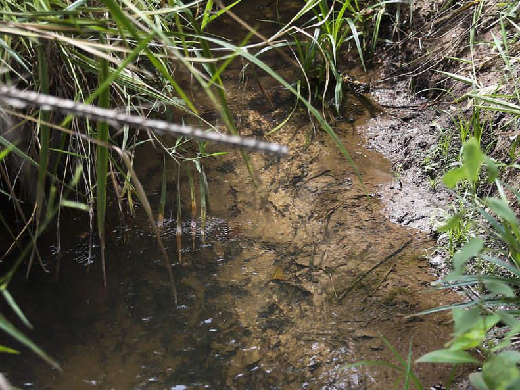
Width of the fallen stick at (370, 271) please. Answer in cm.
0.7 centimetres.
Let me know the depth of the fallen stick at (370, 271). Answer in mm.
1240 millimetres.
